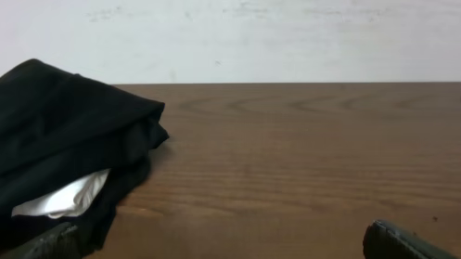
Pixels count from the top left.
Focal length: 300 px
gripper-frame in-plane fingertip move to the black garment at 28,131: left by 179 millimetres and down by 48 millimetres
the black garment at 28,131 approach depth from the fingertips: 173 millimetres
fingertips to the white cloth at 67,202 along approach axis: 121 millimetres
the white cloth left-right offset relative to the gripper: left by 127 millimetres
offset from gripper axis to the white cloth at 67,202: left by 127 millimetres and down by 87 millimetres
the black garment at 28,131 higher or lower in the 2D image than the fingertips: higher
